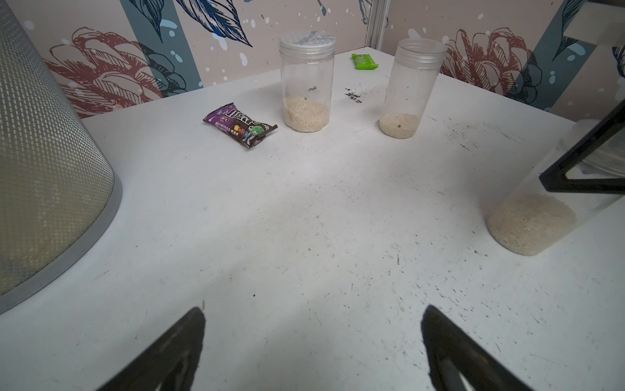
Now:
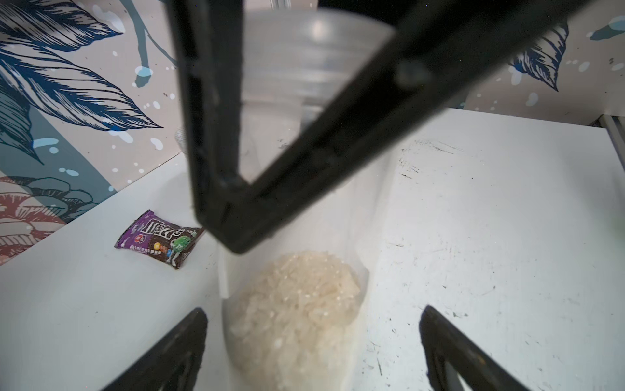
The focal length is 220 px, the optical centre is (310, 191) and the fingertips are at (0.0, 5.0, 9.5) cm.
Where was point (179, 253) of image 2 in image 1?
[253, 137]
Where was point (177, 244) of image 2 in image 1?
[254, 130]
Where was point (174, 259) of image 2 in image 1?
[249, 140]
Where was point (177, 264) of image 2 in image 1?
[250, 144]
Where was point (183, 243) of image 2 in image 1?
[257, 131]
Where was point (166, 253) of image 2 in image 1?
[244, 134]
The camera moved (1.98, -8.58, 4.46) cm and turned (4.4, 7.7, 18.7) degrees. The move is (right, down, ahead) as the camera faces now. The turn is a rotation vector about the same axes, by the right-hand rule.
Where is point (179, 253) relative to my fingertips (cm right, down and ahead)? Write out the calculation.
Match in image 1: (253, 137)
Lens distortion: small, but non-square pixels can throw off triangulation
Depth by eye ≈ 27.3 cm
Right of the camera ≈ -16.3 cm
Down from the camera ≈ 7.3 cm
Offset = (right, down, depth) - fingertips = (-16.3, 7.3, 27.3) - (0.0, 5.0, 9.5) = (-16.3, 2.3, 17.8) cm
Would the fingertips close on that exact spot? no
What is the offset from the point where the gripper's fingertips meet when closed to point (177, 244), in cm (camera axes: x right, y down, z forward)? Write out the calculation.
Match in image 1: (254, 130)
Lens distortion: small, but non-square pixels can throw off triangulation
Depth by eye ≈ 28.0 cm
Right of the camera ≈ -17.0 cm
Down from the camera ≈ 6.4 cm
Offset = (right, down, depth) - fingertips = (-17.0, 6.4, 28.0) - (0.0, 5.0, 9.5) = (-17.0, 1.4, 18.5) cm
Would the fingertips close on that exact spot? no
